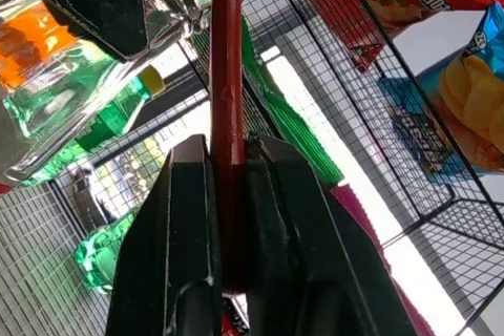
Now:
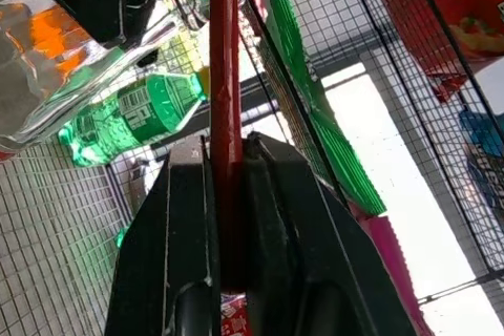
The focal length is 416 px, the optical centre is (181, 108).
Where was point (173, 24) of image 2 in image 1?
moved
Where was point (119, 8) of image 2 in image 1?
moved
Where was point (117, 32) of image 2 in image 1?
moved
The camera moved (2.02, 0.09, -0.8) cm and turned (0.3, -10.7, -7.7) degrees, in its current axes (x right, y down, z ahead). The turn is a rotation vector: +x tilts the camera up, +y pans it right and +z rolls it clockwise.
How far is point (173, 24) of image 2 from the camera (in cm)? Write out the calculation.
Same point in image 1: it moved, so can't triangulate
Depth ~ 11.6 cm
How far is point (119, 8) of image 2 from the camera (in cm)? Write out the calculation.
Same point in image 1: it moved, so can't triangulate
Depth ~ 8.8 cm
